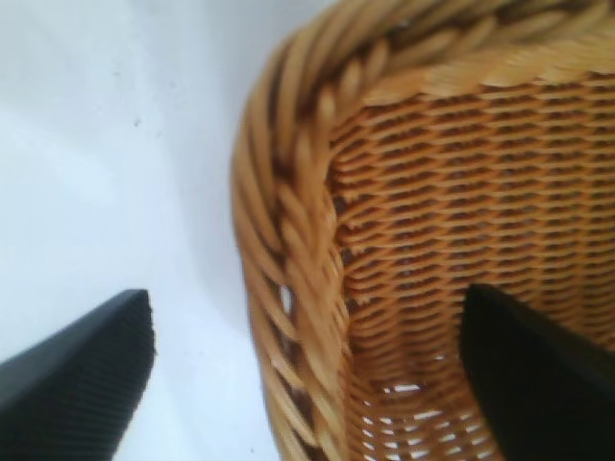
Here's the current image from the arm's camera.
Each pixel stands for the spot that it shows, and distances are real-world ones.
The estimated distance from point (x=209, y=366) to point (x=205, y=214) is 6.1 cm.
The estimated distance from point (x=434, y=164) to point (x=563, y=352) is 10.5 cm.
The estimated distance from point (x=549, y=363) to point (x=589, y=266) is 15.0 cm.
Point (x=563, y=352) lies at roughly 8.5 cm from the camera.
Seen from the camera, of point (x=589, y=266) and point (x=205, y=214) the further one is point (x=589, y=266).
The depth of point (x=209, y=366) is 19.1 cm.
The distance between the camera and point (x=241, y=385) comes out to 19.8 cm.
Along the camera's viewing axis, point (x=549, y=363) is 8.6 cm out.
